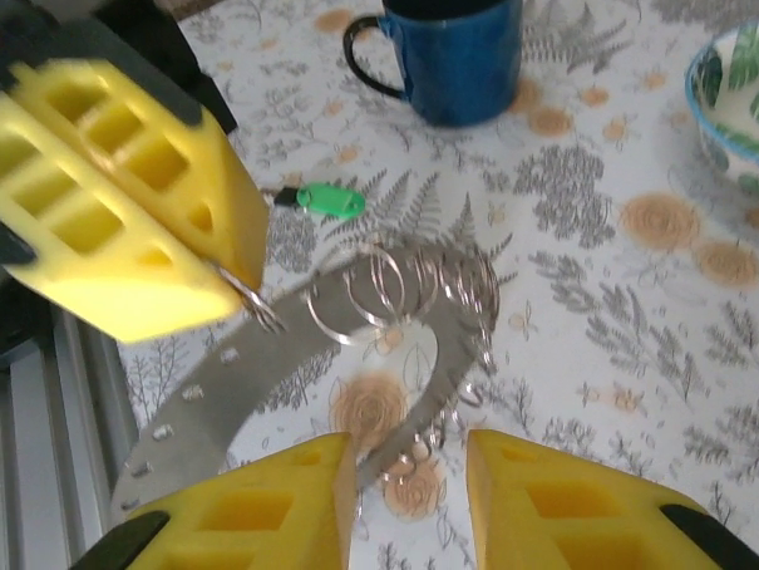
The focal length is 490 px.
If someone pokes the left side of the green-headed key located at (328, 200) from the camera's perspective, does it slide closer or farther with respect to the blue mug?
Closer
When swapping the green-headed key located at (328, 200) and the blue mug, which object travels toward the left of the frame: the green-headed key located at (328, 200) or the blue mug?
The blue mug
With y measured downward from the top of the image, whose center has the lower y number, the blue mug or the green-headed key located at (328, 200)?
The blue mug
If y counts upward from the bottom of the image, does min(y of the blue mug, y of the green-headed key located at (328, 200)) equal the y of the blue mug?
No
